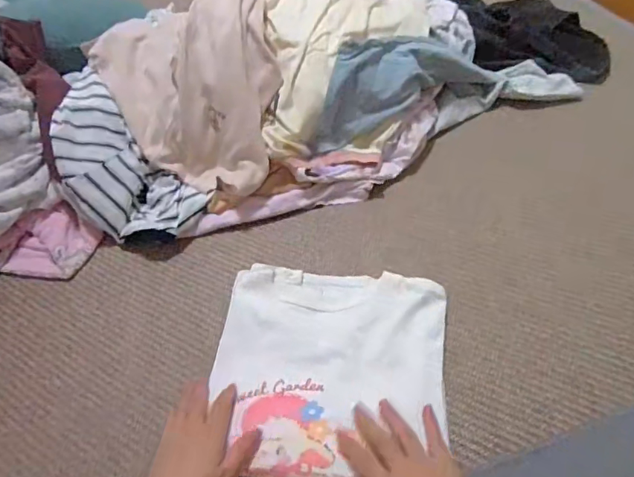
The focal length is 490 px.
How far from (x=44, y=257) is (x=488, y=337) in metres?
0.609

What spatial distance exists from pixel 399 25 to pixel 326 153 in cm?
24.1

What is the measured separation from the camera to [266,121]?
0.715 meters

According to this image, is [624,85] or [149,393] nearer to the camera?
[149,393]

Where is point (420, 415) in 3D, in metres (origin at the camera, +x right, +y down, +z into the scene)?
(0.103, 0.175, 0.505)

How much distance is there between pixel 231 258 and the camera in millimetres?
691

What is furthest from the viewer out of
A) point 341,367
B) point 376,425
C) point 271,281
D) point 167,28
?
point 167,28

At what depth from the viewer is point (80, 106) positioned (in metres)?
0.727

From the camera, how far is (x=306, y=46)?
0.731 metres

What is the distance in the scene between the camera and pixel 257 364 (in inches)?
22.35

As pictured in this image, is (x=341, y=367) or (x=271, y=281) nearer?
(x=341, y=367)

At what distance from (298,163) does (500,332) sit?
0.354m

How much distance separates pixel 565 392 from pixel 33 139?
783mm

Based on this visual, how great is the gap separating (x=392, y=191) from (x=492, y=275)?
190 mm

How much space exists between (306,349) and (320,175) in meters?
0.273

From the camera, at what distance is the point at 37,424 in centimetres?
56.2

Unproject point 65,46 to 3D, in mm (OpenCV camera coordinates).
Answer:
(-548, -418, 1047)

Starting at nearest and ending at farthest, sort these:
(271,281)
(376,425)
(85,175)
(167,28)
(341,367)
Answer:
(376,425), (341,367), (271,281), (85,175), (167,28)

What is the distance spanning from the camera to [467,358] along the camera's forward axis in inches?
22.06

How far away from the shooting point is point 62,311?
0.664 meters

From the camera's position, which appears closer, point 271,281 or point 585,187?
point 271,281

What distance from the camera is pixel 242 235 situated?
2.356ft

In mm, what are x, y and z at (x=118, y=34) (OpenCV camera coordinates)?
(-330, -339, 799)
